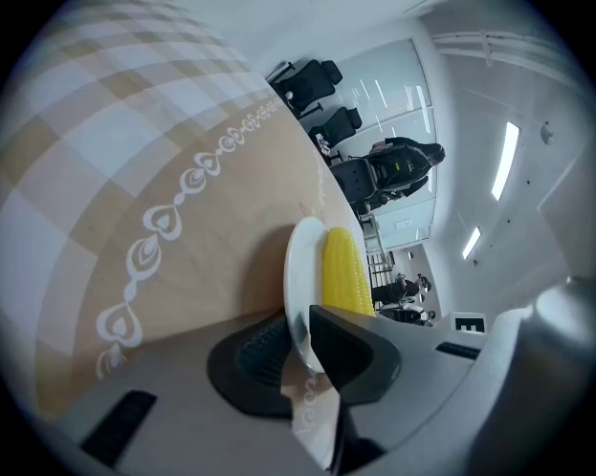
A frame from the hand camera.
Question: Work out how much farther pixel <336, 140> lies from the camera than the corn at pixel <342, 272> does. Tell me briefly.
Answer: Looks like 177.3 cm.

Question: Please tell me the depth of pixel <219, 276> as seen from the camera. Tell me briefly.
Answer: About 7.3 cm from the camera.

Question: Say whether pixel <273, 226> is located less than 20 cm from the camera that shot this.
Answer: Yes

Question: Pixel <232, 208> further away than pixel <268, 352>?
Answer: Yes

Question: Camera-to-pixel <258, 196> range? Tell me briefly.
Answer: About 11.6 cm.

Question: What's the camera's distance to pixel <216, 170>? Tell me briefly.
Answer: I'd say 8.7 cm.

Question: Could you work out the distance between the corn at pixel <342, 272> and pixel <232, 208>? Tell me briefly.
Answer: Just about 11.2 cm.

